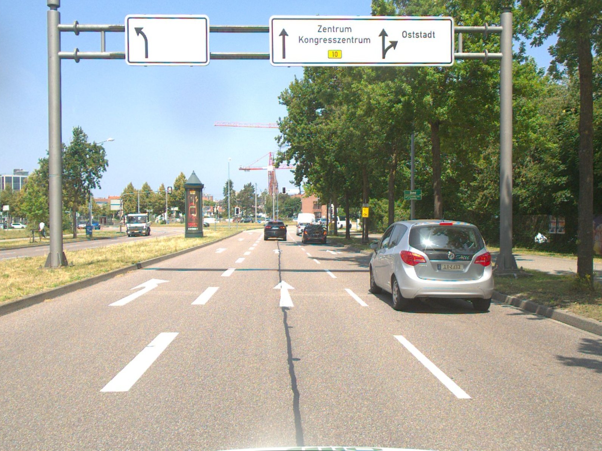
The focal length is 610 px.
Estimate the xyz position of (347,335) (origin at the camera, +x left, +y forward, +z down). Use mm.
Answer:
(-632, 8236, 1418)

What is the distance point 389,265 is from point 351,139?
73.3 ft

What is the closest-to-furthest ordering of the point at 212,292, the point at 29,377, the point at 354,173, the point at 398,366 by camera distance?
the point at 29,377, the point at 398,366, the point at 212,292, the point at 354,173

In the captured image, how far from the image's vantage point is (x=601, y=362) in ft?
22.3

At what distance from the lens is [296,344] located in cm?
762

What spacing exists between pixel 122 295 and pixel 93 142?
53.4 meters

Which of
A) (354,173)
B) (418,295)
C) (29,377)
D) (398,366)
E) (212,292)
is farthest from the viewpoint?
(354,173)

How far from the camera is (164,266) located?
816 inches

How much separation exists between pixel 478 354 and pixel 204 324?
13.4 ft

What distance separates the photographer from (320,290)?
544 inches

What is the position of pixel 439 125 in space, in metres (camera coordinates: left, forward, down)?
(-5.22, 22.94, -3.61)

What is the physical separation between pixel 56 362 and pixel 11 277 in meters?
8.92

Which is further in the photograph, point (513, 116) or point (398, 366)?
point (513, 116)

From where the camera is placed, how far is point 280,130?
39928 millimetres

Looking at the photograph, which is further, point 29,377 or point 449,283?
point 449,283

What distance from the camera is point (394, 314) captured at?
1024 centimetres

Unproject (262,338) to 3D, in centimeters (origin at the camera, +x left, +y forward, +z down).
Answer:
(52, 806, 143)

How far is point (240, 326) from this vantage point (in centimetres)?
886

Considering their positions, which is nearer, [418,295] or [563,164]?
[418,295]

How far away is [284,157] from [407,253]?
3478cm

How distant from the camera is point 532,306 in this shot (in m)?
11.1

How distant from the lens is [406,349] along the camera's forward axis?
7.47 metres

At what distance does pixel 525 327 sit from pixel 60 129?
41.9ft
